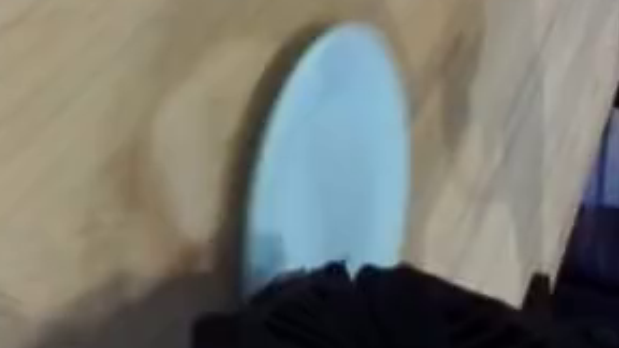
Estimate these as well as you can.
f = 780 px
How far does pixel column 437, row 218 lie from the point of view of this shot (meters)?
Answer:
Estimated at 0.377 m.
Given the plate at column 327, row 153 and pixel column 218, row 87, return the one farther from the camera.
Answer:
I think the plate at column 327, row 153.
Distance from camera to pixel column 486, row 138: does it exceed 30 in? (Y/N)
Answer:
N.
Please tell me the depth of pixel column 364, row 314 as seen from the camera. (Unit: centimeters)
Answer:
Its depth is about 17.2 cm.
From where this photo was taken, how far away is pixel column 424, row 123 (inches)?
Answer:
It's about 13.5 in away.
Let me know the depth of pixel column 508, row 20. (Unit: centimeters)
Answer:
Roughly 45.5 cm from the viewpoint.
